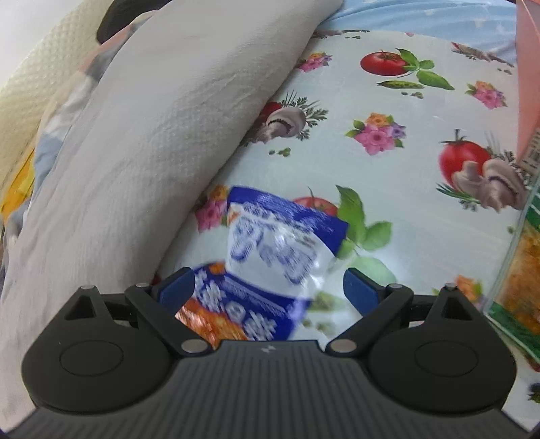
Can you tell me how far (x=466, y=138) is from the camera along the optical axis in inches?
6.92

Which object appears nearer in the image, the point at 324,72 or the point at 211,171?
the point at 211,171

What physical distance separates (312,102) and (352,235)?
16.5 cm

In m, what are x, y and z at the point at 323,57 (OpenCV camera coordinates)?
(0.075, -0.217, 0.302)

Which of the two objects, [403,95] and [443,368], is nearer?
[443,368]

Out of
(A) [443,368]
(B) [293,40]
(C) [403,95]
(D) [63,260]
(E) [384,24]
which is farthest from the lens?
(E) [384,24]

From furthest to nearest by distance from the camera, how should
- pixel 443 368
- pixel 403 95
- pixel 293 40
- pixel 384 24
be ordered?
pixel 384 24
pixel 293 40
pixel 403 95
pixel 443 368

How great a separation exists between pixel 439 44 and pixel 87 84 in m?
0.69

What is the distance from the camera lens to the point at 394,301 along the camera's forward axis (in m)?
0.08

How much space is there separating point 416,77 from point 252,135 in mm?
208

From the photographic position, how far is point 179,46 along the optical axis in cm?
30.4

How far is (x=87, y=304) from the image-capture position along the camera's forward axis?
7.3 cm

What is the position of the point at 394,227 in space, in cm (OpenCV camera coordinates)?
(9.3, 1.2, 17.2)

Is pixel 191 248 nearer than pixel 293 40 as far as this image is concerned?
Yes

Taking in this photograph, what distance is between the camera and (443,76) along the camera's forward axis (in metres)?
0.21

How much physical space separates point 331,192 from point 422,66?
218 millimetres

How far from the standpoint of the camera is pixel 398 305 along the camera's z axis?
0.08 meters

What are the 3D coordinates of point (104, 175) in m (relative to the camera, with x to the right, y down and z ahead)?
(-0.165, -0.036, 0.211)

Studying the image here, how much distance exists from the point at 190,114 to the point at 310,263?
0.16 metres

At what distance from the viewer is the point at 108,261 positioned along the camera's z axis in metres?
0.17

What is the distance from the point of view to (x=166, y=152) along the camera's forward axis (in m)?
0.20

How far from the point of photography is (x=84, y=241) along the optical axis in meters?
0.18

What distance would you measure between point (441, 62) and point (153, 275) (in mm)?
405
